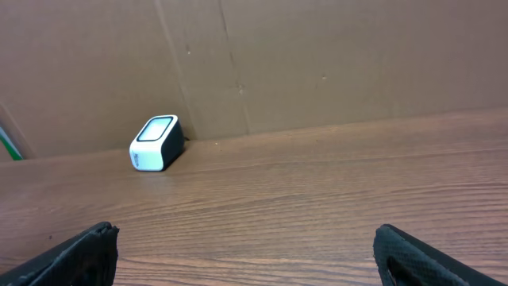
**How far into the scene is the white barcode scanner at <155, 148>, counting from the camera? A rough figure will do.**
Approx. 22 in

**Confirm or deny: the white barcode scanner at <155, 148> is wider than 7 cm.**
Yes

